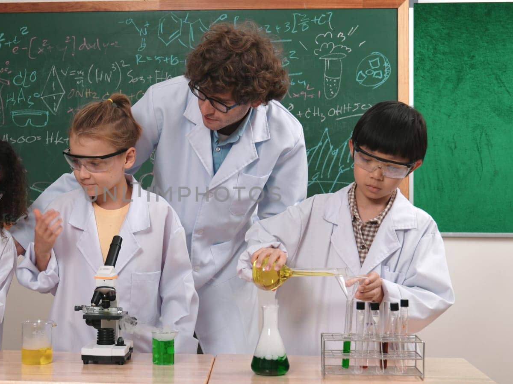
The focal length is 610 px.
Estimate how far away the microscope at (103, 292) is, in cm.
176.0
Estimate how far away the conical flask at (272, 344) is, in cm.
164.6
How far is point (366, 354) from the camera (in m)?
1.640
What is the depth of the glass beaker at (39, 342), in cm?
175.0
